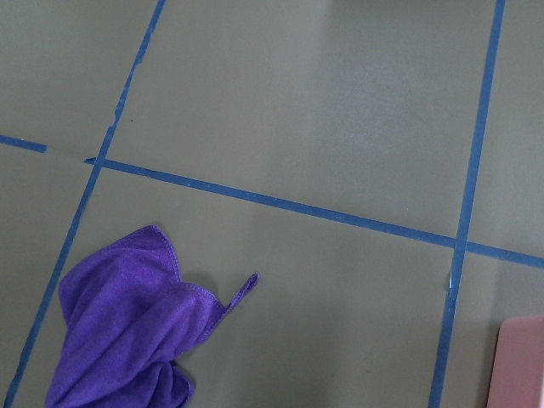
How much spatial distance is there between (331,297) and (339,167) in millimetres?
134

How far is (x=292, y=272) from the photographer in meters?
0.395

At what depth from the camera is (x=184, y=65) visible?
0.466 m

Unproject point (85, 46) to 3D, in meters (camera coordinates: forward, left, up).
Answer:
(0.490, 0.234, 0.195)

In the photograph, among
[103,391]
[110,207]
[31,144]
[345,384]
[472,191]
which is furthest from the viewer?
[31,144]

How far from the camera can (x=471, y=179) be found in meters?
0.395

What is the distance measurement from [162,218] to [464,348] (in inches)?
12.73

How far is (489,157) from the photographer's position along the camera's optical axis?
1.307 ft

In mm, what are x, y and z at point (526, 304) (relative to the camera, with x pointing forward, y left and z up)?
(363, -235, -95)

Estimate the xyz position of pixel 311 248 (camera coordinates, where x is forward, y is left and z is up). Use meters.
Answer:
(0.398, -0.039, -0.047)

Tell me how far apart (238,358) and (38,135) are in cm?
34.7

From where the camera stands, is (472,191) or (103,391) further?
(472,191)

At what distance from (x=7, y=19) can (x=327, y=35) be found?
42.2 cm

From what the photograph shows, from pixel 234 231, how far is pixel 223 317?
87 millimetres

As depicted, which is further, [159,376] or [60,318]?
[60,318]

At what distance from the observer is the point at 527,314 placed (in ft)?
1.184

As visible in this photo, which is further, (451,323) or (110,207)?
(110,207)

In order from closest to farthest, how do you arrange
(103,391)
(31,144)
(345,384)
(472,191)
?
(103,391) → (345,384) → (472,191) → (31,144)

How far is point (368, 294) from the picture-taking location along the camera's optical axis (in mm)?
381

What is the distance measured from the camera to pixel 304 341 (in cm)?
37.8

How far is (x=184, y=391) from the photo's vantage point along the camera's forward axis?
369mm

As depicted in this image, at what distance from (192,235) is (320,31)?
0.901 ft

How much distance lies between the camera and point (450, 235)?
38.5 centimetres
